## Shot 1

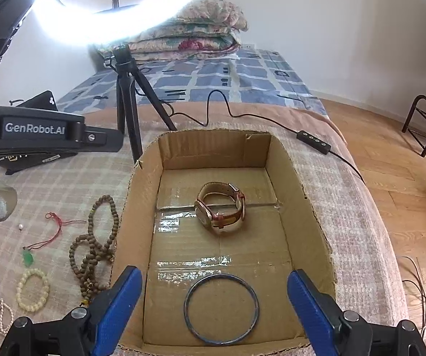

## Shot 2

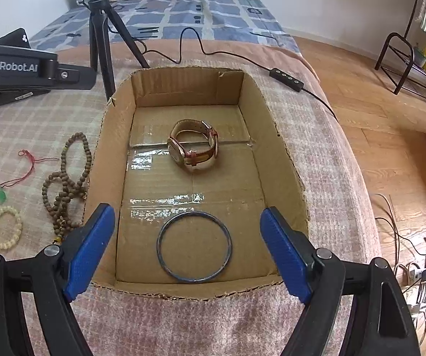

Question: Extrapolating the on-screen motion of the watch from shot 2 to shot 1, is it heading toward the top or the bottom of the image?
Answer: The bottom.

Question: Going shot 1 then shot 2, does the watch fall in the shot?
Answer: No.

